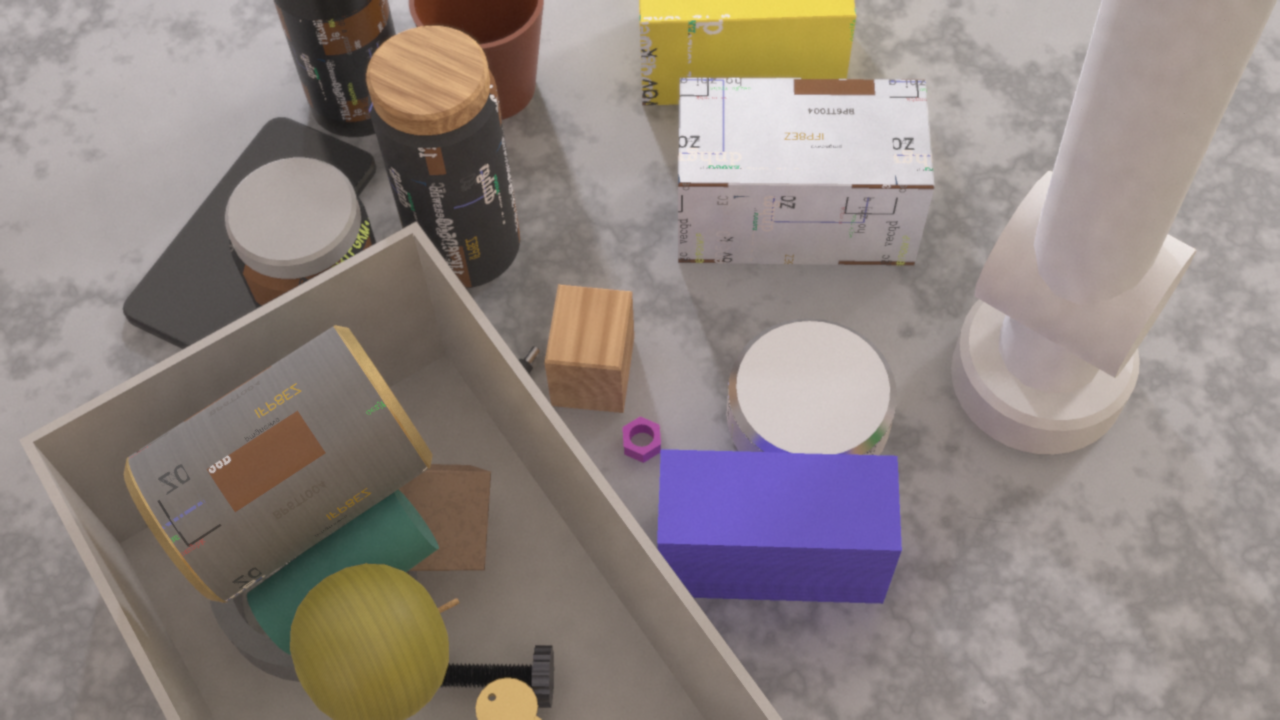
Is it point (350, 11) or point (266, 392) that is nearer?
point (266, 392)

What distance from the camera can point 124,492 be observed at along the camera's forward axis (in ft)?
2.374

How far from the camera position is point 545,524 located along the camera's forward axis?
756 mm

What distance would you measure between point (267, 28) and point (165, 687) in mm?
464

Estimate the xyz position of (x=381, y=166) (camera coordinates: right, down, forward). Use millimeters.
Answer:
(-150, -112, 870)

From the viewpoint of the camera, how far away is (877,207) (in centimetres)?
78.1

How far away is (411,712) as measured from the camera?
609mm

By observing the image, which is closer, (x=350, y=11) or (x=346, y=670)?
(x=346, y=670)

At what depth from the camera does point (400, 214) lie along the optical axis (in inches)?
30.88

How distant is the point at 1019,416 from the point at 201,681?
420 millimetres

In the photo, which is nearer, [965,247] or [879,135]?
[879,135]

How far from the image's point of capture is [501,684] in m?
0.688

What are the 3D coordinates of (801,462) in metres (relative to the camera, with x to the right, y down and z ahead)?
(0.075, 0.048, 0.696)

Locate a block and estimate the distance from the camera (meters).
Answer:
[780, 524], 0.681 meters

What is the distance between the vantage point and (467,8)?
87.6cm

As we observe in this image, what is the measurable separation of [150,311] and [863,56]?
439 millimetres

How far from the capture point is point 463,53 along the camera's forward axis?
2.339 feet

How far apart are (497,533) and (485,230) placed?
158mm

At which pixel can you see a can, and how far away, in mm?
[275,465], 606 mm
